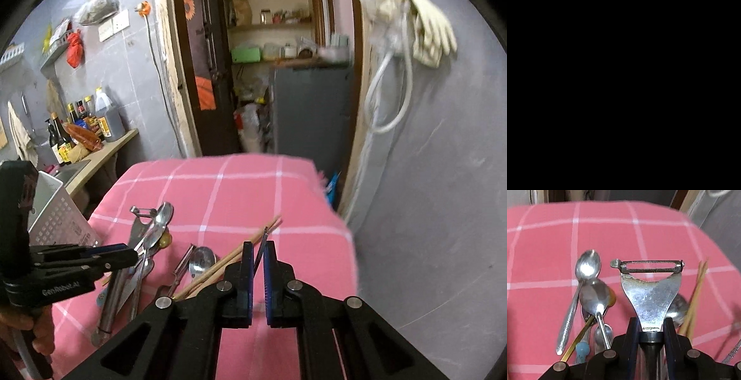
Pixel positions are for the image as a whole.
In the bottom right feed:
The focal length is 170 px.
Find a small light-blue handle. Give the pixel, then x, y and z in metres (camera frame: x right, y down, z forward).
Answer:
[582,348], at (-0.047, 0.069, 0.169)

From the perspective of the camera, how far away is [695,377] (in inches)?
2.40

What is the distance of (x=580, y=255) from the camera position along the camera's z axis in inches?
8.98

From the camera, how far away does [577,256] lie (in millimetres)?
228

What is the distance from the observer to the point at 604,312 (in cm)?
19.4

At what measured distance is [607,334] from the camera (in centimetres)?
18.2

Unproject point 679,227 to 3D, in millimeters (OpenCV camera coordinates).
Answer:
(102, -110, 287)

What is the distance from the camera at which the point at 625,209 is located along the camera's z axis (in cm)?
29.3

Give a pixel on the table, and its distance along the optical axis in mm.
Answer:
[546,243], 227 mm

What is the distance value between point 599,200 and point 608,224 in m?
1.17

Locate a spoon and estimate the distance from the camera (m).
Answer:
[584,276], 0.214 m

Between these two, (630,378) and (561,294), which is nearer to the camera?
(630,378)

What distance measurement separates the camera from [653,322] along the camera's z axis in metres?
0.12

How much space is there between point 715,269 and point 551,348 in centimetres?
27.6

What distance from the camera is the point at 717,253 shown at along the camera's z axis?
27.8cm

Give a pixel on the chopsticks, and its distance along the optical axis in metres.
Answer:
(696, 297), 0.208 metres

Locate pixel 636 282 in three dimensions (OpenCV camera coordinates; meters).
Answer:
(0.011, -0.002, 0.136)

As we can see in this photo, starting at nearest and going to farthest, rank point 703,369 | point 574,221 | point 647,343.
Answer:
point 703,369, point 647,343, point 574,221

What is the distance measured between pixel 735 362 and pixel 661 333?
0.15 m

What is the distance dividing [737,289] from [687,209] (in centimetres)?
66.9

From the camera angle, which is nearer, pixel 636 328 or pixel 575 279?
pixel 636 328

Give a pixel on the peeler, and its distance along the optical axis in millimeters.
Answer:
(651,292), 129 millimeters
